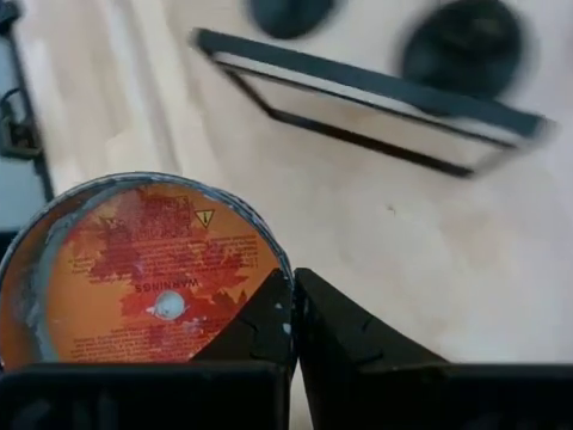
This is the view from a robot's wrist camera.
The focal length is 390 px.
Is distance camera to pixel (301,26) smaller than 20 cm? no
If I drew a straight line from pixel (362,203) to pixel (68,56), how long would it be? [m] About 0.426 m, straight-line.
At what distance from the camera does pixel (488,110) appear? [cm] Roughly 19.9 cm from the viewpoint.
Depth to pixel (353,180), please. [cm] Roughly 38.9 cm from the viewpoint.
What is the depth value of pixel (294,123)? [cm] Approximately 40.6 cm.
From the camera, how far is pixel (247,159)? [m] Pixel (247,159) sits about 0.418 m away.
